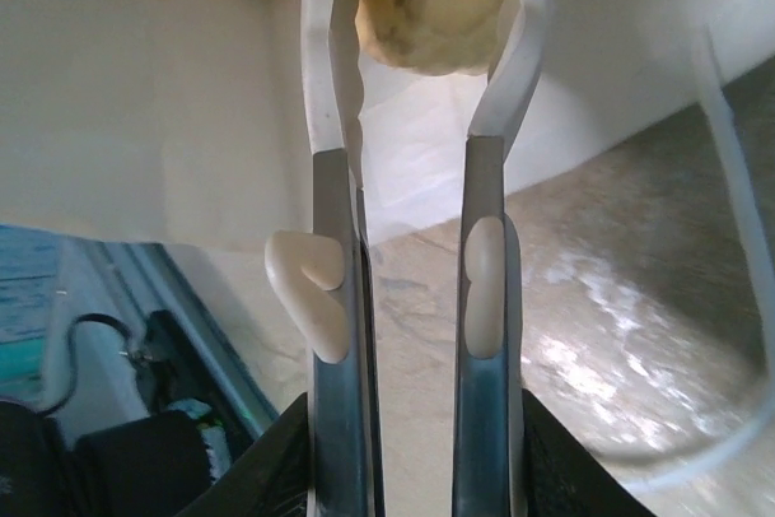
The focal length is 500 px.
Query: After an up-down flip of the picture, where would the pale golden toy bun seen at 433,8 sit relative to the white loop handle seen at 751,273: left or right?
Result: Left
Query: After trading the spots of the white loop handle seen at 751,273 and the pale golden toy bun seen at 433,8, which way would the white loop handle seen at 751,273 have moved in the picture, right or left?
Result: Left
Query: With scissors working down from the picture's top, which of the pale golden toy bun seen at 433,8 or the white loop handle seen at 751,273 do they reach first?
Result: The pale golden toy bun
